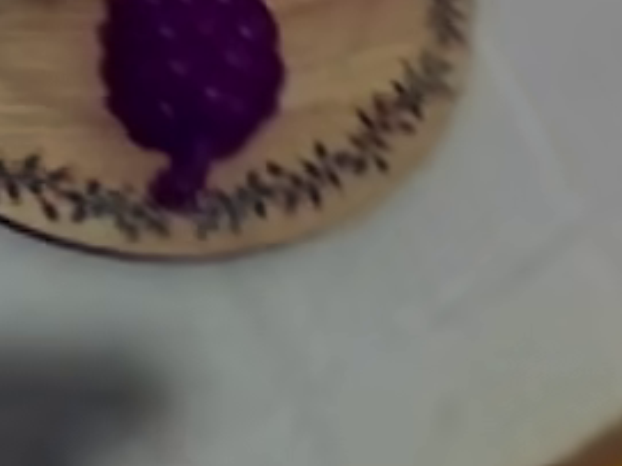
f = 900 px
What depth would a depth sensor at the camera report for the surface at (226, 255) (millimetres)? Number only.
334

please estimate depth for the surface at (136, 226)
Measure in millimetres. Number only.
318

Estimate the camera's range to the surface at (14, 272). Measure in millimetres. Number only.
308

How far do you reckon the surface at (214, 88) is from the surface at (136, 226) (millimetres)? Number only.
58

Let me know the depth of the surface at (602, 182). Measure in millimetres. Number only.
442

